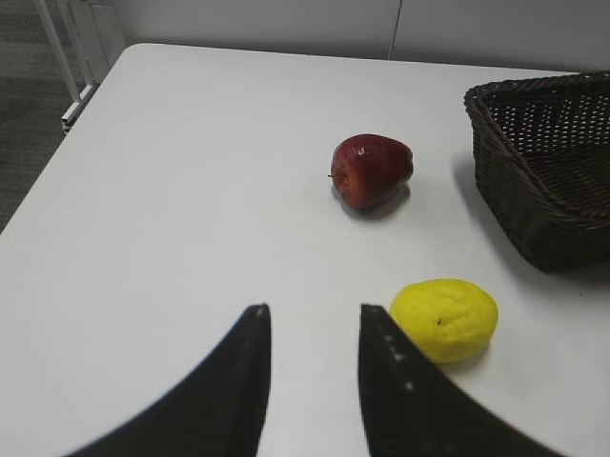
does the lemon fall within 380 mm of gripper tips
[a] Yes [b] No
a
